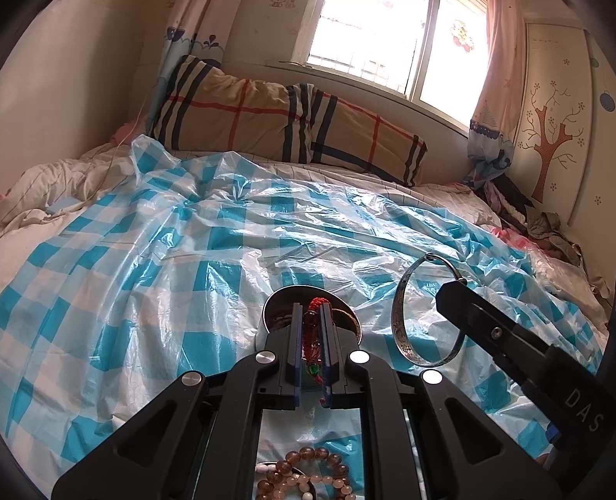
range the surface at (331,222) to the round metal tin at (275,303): 13.0 inches
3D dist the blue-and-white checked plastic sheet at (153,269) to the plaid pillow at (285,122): 29.2 inches
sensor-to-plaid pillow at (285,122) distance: 31.4 inches
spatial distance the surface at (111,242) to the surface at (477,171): 65.2 inches
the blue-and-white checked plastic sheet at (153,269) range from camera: 10.3 inches
